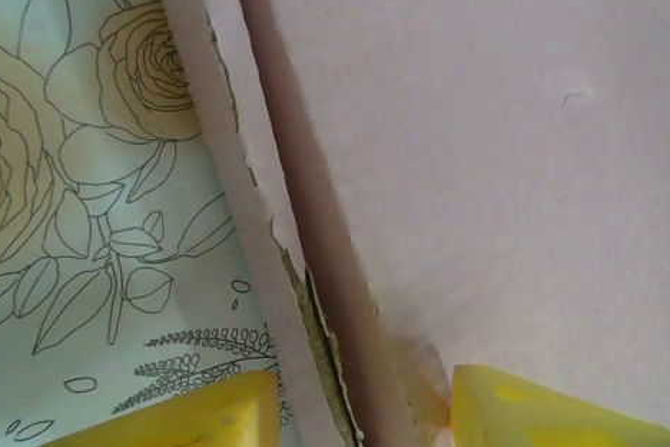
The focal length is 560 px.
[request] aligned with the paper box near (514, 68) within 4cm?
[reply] no
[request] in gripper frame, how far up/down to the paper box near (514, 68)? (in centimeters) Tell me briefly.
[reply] You'd move 5cm up.
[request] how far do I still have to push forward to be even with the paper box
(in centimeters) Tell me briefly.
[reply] Roughly 3cm.
